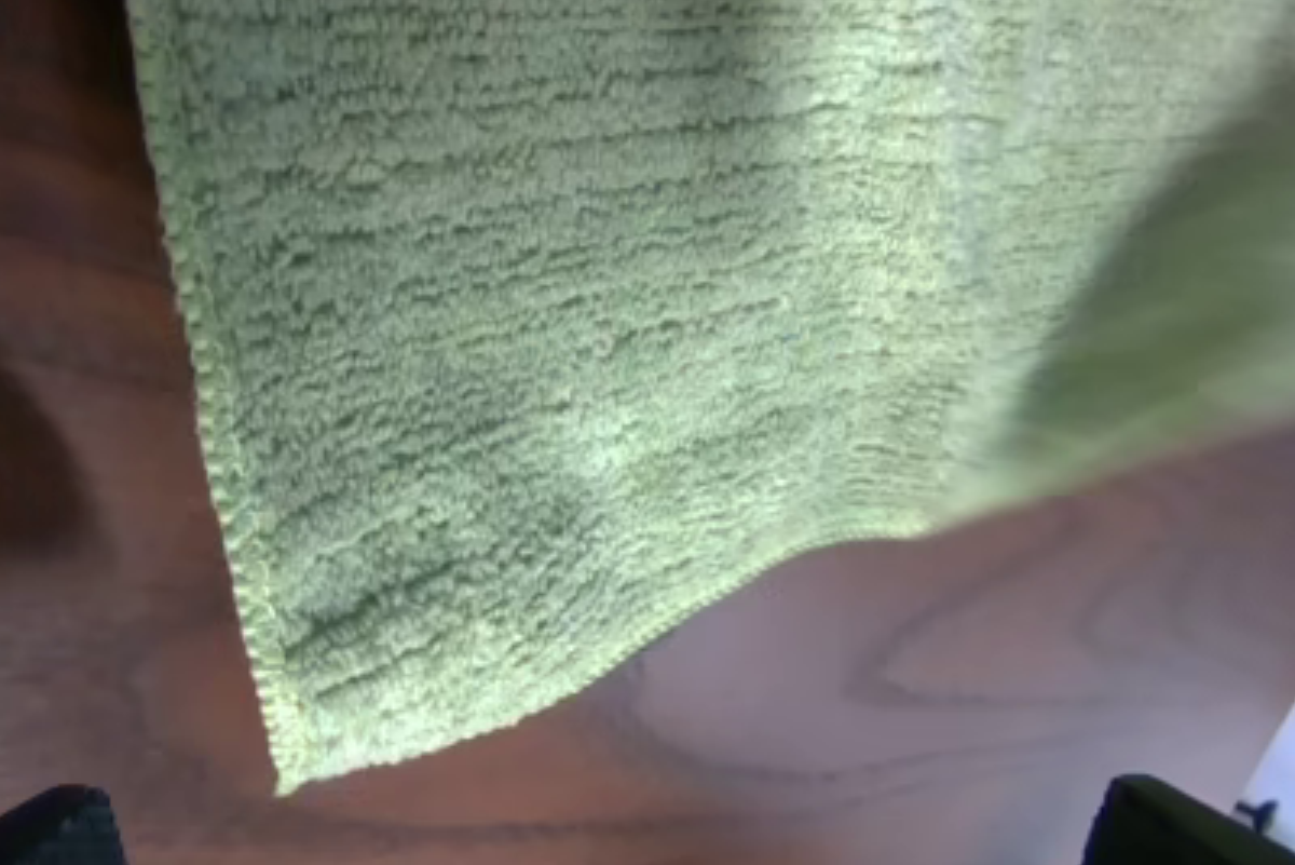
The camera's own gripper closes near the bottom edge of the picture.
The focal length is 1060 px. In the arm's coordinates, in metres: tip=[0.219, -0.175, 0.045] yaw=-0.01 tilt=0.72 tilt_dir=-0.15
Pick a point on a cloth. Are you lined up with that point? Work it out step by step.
Cloth: at (675, 166)
Going straight down, the gripper lands at: (299, 561)
Gap right in the picture ≈ 0.061 m
Gap up in the picture ≈ 0.038 m
Picture right, in the arm's axes = (cos(yaw), sin(yaw)) = (cos(-0.01), sin(-0.01)) = (1.000, -0.010)
Picture up, in the arm's axes = (-sin(yaw), cos(yaw)) = (0.010, 1.000)
Move = gap right * picture right + gap up * picture up = 0.061 * (1.000, -0.010) + 0.038 * (0.010, 1.000) = (0.061, 0.037) m
Goal = tip + move = (0.219, -0.175) + (0.061, 0.037) = (0.280, -0.138) m
Distance to move = sqrt(0.061^2 + 0.037^2) = 0.071 m
Lined up (within 0.02 m)? 0.071 >= 0.02, so no
